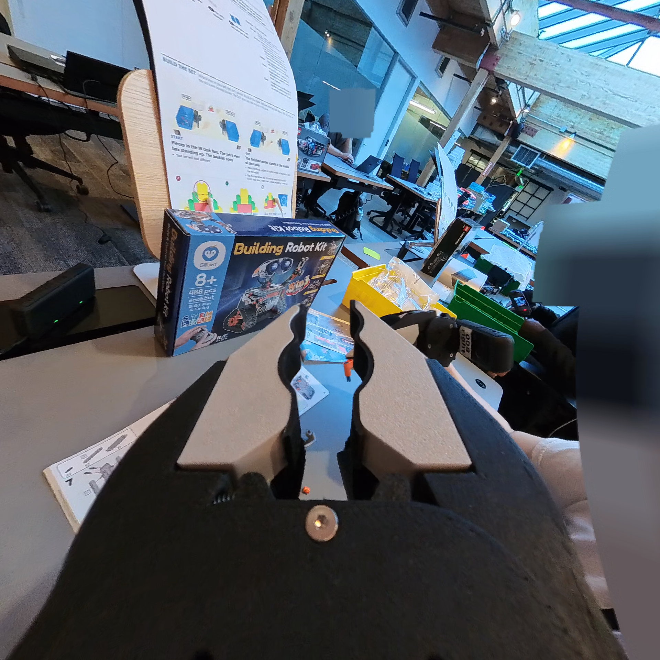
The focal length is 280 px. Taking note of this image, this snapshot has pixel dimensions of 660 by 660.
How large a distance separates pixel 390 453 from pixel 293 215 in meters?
0.641

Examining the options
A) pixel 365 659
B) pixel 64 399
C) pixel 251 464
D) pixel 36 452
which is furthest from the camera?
pixel 64 399

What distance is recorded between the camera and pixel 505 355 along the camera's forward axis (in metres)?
0.298

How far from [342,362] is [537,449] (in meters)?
0.366

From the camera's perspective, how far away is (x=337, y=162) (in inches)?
111.70

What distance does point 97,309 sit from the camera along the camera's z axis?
459 mm

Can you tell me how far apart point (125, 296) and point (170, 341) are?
0.168 m

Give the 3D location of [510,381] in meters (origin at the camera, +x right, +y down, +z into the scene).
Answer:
(0.756, 0.215, 1.161)

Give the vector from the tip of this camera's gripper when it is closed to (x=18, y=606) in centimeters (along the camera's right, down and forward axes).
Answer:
(-25.2, 23.8, 7.2)

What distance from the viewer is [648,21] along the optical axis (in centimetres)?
389.1

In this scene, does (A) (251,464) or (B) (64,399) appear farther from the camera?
(B) (64,399)

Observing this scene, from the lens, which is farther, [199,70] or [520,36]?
[520,36]

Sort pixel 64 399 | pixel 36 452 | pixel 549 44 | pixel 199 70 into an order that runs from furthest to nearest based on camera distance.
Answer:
1. pixel 549 44
2. pixel 199 70
3. pixel 64 399
4. pixel 36 452

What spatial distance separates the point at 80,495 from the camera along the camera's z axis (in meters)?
0.286

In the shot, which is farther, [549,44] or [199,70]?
[549,44]

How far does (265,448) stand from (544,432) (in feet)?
4.876

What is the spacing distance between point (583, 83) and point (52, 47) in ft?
23.017

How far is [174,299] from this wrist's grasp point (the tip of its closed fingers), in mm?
310

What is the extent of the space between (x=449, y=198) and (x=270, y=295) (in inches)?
51.84

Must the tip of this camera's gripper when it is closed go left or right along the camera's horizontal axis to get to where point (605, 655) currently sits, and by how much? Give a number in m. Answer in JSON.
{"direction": "right", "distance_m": 0.040}

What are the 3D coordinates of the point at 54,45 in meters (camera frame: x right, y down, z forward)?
(-2.714, -2.799, 2.725)

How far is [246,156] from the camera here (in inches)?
18.55

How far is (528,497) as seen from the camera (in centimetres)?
5.7

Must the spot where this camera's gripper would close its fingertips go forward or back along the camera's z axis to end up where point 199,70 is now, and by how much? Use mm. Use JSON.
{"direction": "forward", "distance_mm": 216}

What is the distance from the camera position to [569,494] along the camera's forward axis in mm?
379

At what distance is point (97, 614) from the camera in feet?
0.133

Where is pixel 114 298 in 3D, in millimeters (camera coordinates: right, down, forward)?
(-381, -56, 489)
